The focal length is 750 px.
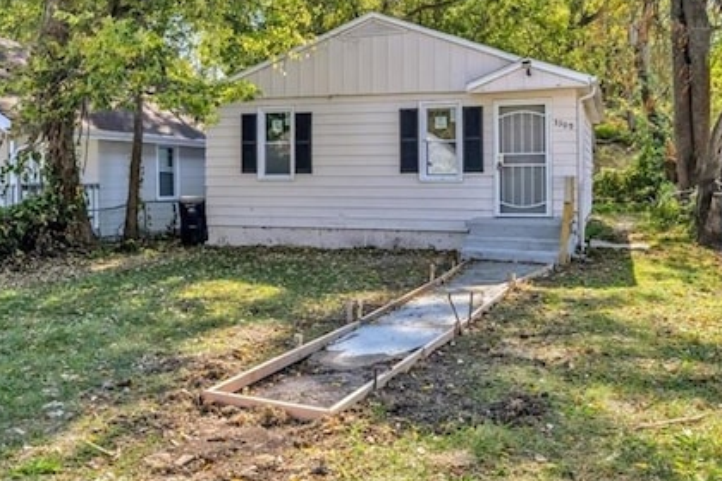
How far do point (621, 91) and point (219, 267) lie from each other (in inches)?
764

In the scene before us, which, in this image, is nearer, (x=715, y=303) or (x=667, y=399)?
(x=667, y=399)

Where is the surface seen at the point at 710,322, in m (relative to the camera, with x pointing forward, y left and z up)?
(6.65, -3.11, -0.72)

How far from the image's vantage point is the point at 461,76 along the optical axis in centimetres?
1149

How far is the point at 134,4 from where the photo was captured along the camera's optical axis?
10.2m

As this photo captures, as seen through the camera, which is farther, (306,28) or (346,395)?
(306,28)

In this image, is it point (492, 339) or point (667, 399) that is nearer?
point (667, 399)

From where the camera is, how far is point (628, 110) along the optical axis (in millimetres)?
24243

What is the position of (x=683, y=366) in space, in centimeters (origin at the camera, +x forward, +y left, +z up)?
(523, -225, -88)

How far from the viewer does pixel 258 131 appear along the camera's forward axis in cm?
1273

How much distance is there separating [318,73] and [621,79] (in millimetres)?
14153

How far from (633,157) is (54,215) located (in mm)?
20507

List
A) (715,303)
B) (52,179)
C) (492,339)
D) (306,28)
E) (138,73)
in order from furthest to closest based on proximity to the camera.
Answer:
(306,28)
(52,179)
(138,73)
(715,303)
(492,339)

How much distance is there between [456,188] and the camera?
38.4ft

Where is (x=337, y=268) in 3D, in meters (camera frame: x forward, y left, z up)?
(10.25, 0.32, -0.39)

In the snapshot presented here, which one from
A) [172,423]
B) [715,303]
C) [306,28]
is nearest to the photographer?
[172,423]

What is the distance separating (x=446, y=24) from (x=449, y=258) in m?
7.80

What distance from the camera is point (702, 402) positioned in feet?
14.5

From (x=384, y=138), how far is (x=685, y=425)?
8.52 meters

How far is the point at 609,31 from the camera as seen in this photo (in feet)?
55.8

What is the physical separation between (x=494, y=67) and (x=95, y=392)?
8.37 meters

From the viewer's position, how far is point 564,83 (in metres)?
10.7

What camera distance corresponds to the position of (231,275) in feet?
31.6
